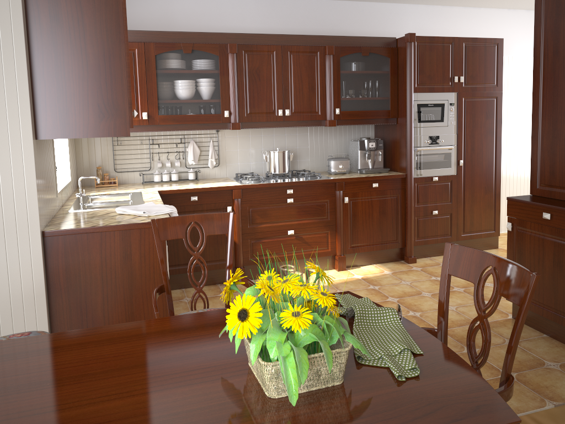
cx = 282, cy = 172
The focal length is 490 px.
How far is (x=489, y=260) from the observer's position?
4.30 feet

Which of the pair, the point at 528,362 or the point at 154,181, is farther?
the point at 154,181

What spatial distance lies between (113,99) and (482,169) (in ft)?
11.6

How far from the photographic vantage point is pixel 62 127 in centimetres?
238

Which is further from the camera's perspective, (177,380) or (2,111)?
(2,111)

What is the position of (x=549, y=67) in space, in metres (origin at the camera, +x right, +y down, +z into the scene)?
(1.59, -0.63, 2.91)

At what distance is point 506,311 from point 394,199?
1.40 meters

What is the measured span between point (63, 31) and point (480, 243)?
4.07 m

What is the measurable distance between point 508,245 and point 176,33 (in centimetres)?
284

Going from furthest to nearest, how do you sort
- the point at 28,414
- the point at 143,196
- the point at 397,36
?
1. the point at 397,36
2. the point at 143,196
3. the point at 28,414

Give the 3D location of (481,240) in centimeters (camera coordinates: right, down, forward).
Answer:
(194, 66, 475)

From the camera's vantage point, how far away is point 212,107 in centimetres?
394

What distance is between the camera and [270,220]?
13.3 feet

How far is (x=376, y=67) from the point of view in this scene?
171 inches

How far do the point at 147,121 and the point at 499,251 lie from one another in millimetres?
3481

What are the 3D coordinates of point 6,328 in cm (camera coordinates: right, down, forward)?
(-126, 71, 223)

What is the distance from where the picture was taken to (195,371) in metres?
1.10

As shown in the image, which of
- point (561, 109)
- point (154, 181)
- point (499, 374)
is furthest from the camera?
point (154, 181)

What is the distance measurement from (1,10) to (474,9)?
14.8ft

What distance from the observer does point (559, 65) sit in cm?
284

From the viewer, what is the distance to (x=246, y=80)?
401 cm

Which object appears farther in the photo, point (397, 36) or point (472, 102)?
point (397, 36)

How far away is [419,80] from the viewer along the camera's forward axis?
4353 millimetres
